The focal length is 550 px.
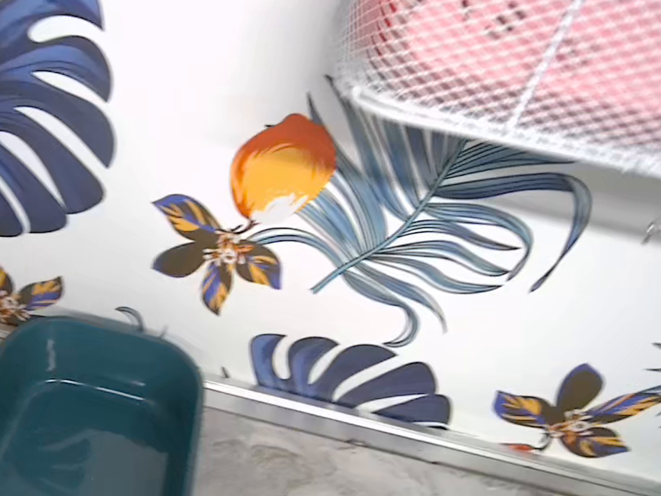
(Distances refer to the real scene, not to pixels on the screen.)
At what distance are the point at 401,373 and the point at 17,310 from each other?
0.373 m

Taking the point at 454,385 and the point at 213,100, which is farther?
the point at 454,385

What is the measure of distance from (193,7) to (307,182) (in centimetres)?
14.6

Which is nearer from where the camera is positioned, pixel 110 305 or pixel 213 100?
pixel 213 100

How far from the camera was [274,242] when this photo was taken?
465mm

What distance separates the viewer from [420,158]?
1.431ft

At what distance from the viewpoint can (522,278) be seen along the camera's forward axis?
0.484m

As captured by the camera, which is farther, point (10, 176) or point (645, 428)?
point (645, 428)

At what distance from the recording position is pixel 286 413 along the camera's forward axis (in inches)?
19.40

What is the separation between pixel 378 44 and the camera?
10.48 inches

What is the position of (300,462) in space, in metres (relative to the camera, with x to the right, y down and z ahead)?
(-0.027, 0.166, 0.457)

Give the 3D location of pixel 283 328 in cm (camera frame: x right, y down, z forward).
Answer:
(-4.5, 6.8, 50.7)

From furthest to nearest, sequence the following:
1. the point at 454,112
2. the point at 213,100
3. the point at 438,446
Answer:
the point at 438,446
the point at 213,100
the point at 454,112

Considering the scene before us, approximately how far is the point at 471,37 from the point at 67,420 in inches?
14.51

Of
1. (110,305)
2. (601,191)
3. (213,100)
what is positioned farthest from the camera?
(110,305)

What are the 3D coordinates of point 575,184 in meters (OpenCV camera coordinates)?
(0.158, -0.039, 0.446)

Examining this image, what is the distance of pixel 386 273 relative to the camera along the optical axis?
1.589ft

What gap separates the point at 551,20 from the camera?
0.268 m

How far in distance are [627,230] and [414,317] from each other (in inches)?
6.01

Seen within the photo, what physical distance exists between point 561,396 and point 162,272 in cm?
35.8

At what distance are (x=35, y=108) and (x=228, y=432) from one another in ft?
0.978

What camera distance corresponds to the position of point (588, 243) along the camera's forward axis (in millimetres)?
468

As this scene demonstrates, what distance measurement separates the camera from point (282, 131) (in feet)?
1.385
